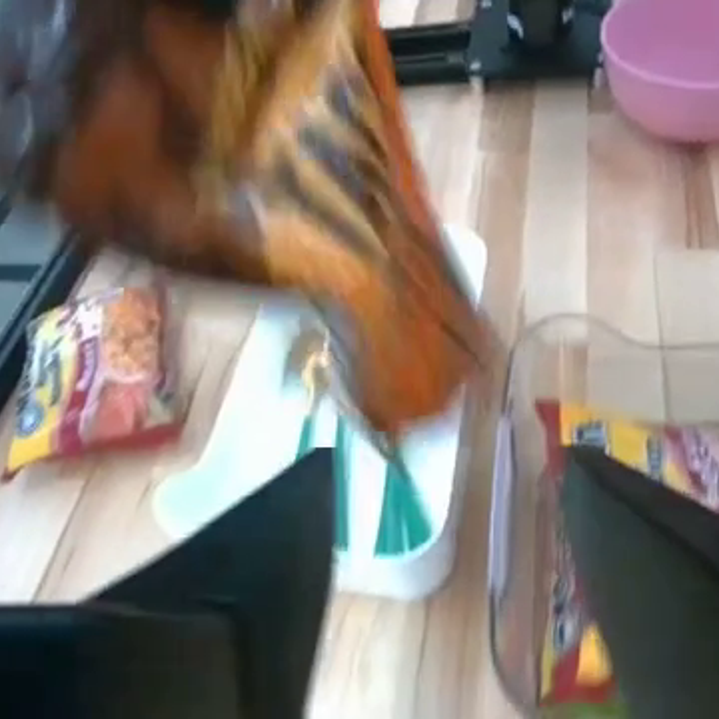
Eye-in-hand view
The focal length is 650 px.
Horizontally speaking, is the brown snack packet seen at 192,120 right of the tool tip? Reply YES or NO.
NO.

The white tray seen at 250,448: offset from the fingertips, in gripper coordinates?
Left by 9.7cm, down by 11.7cm, forward by 23.8cm.

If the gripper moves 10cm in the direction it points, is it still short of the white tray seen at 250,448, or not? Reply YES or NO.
YES.

